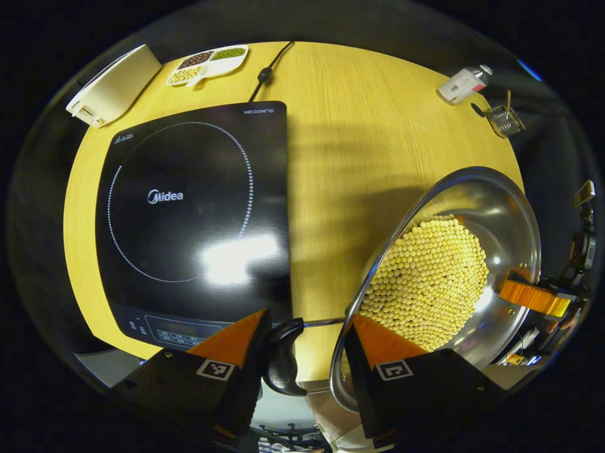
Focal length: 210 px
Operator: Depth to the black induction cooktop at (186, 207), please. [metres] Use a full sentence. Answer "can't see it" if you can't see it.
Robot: The camera sees the black induction cooktop at (186, 207) at a depth of 0.143 metres.
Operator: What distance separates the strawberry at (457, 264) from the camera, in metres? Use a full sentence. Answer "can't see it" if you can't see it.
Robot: can't see it
